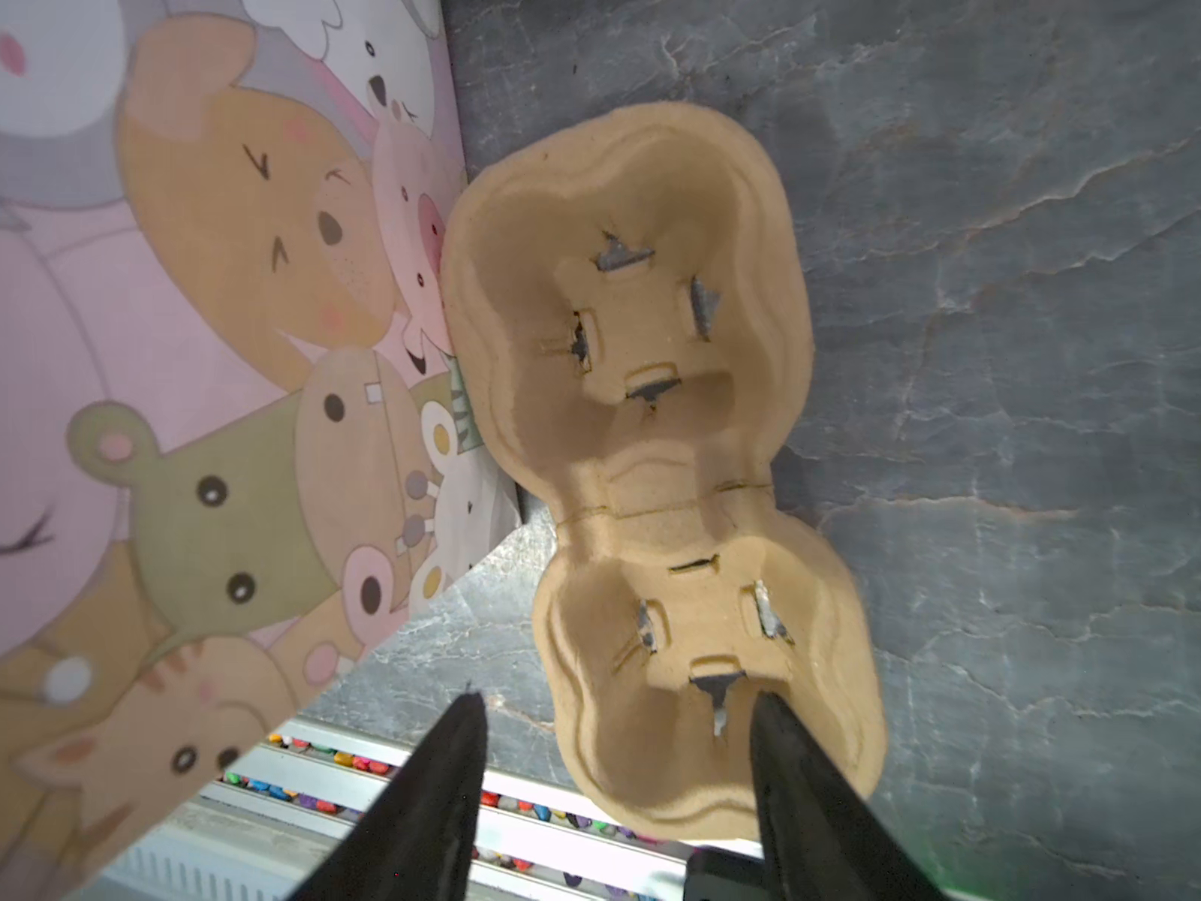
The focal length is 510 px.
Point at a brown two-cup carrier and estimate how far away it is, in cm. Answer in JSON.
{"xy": [668, 468], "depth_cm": 15.4}
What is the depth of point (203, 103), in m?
0.10
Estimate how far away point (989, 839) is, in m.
0.19
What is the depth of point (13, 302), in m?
0.07
